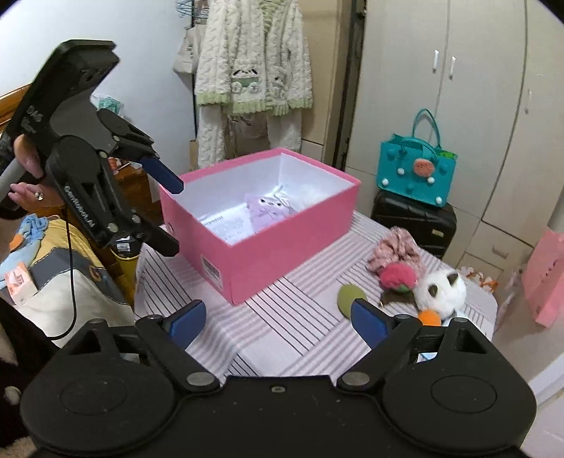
Can you tell me which is farther away, the point at (x=474, y=247) or the point at (x=189, y=86)? Tell me briefly.
Answer: The point at (x=189, y=86).
In this picture, how far from the camera is the point at (x=276, y=93)? Tell me briefly.
Answer: Its depth is about 1031 mm.
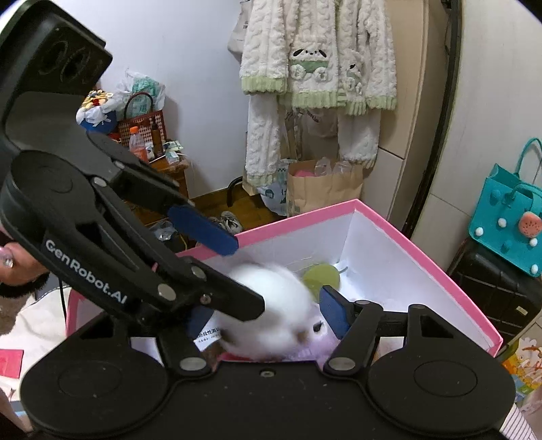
Can you tell me which is farther away, the point at (x=380, y=75) or the point at (x=171, y=336)? Tell me briefly.
Answer: The point at (x=380, y=75).
In this picture, how far from the camera is the point at (x=173, y=120)? Tell me briefly.
Answer: Its depth is about 1111 mm.
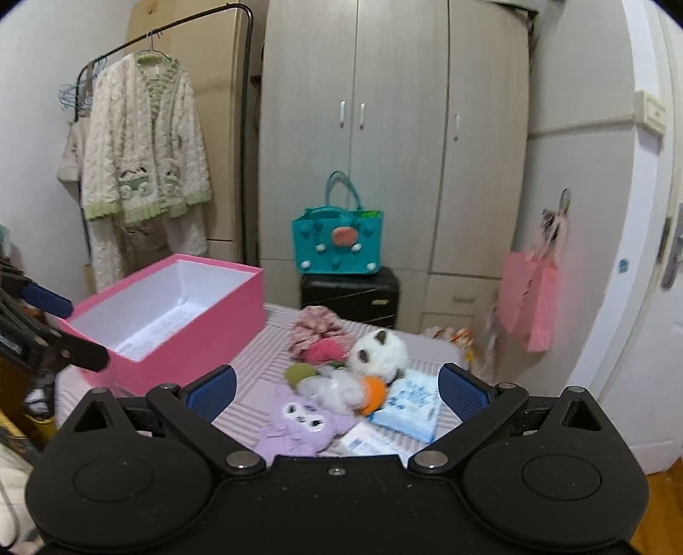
Can you tell me which is farther away, the point at (x=119, y=119) or the point at (x=348, y=423)? Tell me briefly.
Answer: The point at (x=119, y=119).
In this picture, how far from the camera is the point at (x=474, y=334)? Tell me briefly.
Answer: Its depth is about 1296 mm.
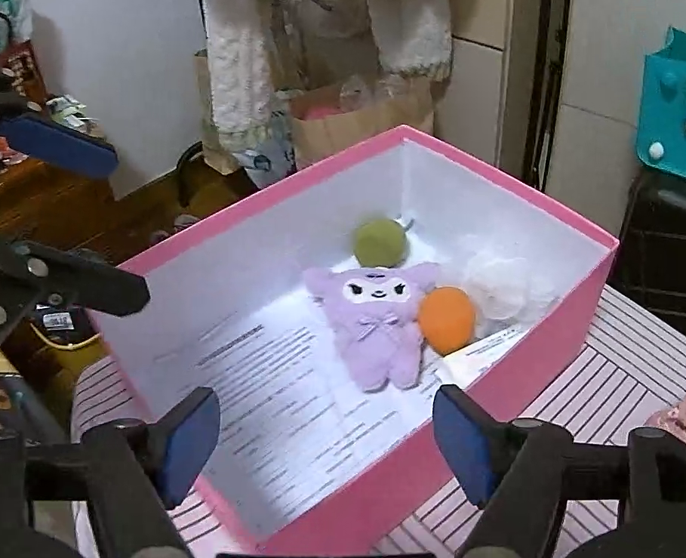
Can you tell me which is farther away, the point at (x=669, y=35) or the point at (x=300, y=346)? Tell me briefly.
Answer: The point at (x=669, y=35).
In this picture, how far from the camera is the point at (x=96, y=452)? Tell me briefly.
Answer: Its depth is about 83 mm.
